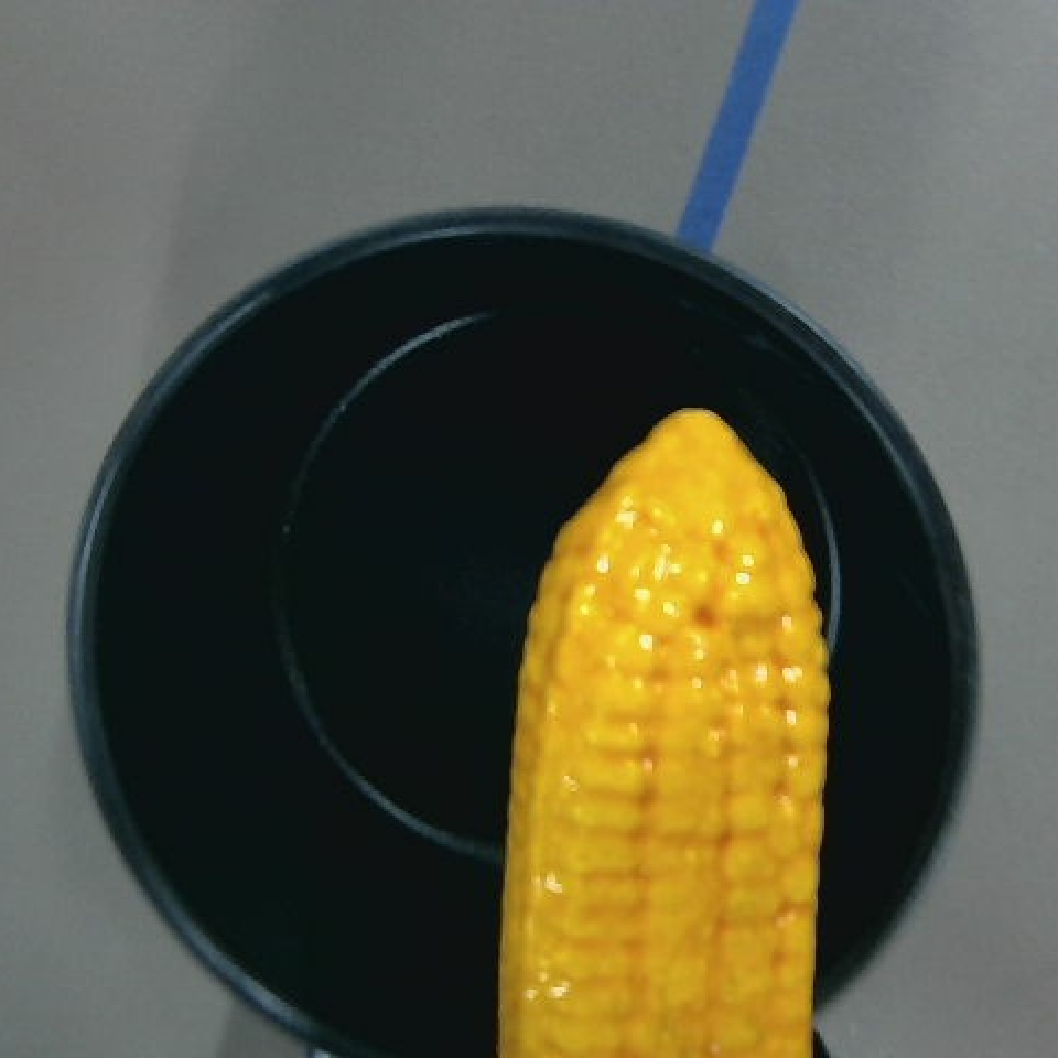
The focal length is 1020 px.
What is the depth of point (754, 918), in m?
0.126
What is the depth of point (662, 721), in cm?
12.4
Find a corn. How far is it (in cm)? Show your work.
Pixel: (673, 677)
Opposite edges: (516, 729), (824, 745)
Size in pixels = sqrt((824 - 516)^2 + (745 - 729)^2) = 308 px
True size ≈ 4.0 cm
Depth = focal length * true size / size in pixels = 1020 * 4.0 / 308 = 13.2 cm
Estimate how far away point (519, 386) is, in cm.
26.2
